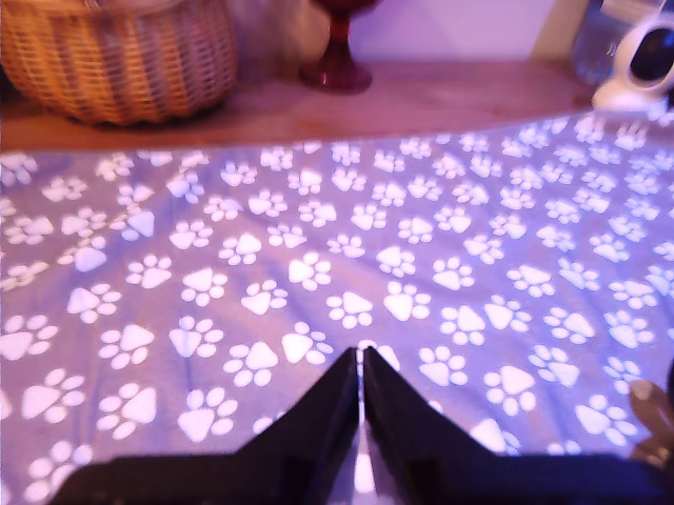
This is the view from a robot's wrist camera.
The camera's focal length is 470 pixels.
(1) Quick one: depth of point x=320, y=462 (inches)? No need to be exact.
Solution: About 3 in
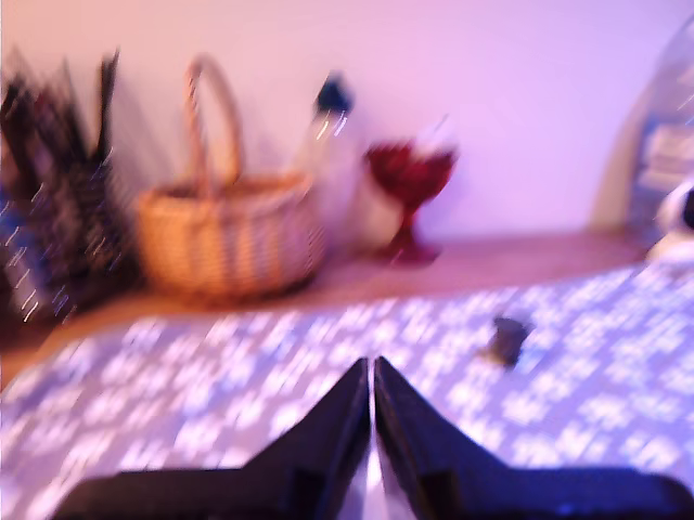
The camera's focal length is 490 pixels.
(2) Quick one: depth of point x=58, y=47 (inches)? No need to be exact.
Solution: About 24 in
